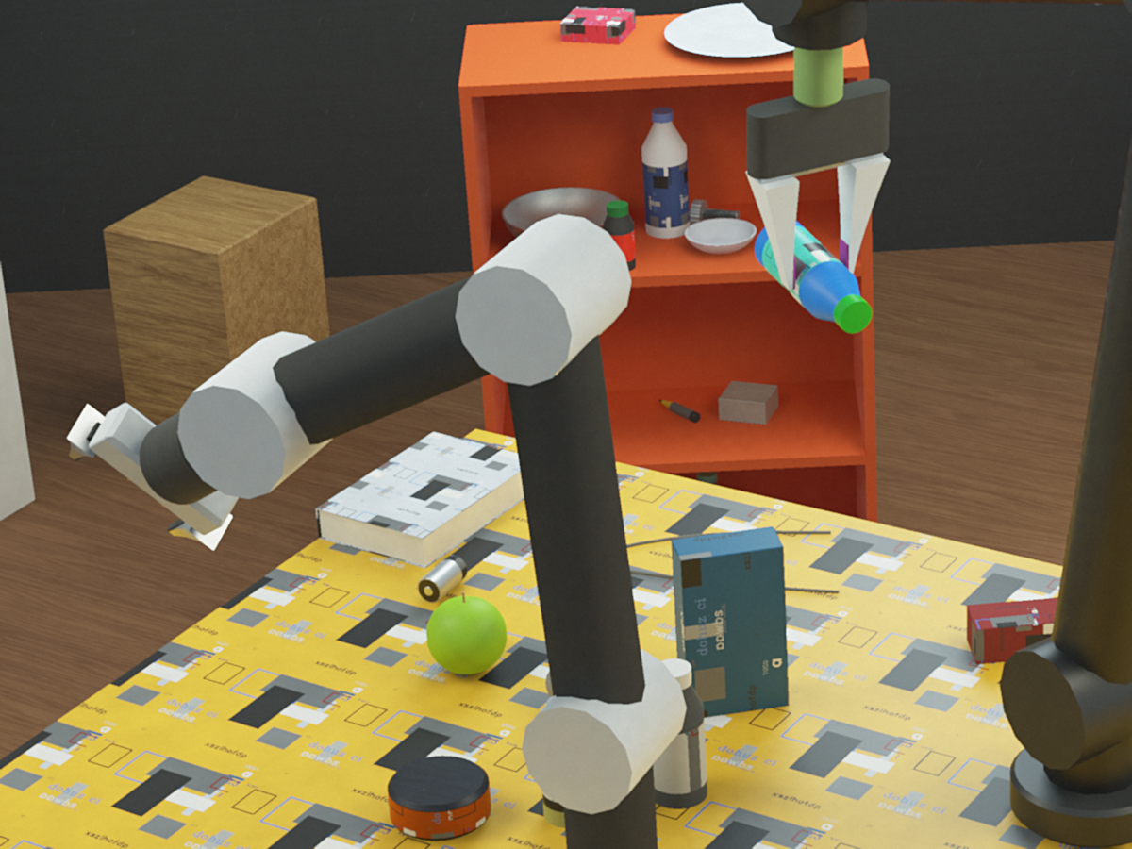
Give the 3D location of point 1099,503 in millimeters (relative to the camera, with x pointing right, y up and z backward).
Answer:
(407, -60, -2461)

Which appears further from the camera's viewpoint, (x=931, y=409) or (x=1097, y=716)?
(x=931, y=409)

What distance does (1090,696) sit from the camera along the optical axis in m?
2.535

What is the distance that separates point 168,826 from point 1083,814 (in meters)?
0.757

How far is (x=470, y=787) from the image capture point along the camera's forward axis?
266.4 cm

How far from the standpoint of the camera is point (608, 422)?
2.327 meters

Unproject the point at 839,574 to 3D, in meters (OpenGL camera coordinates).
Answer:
(0.256, -0.141, -3.028)

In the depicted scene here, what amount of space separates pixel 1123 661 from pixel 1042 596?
431mm

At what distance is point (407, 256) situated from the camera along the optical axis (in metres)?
6.032

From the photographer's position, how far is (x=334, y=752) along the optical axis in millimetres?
2794

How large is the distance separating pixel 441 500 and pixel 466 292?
0.900 metres

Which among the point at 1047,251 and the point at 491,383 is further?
the point at 1047,251

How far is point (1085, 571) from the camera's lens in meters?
2.499

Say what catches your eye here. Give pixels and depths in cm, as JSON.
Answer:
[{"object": "book", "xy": [424, 500], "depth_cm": 314.5}, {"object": "can", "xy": [439, 797], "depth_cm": 265.2}]

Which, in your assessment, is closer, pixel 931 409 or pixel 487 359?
pixel 487 359

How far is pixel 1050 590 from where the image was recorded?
297.6cm

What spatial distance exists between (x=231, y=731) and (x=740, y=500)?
0.610 meters

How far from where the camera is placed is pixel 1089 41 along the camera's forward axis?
5826 millimetres
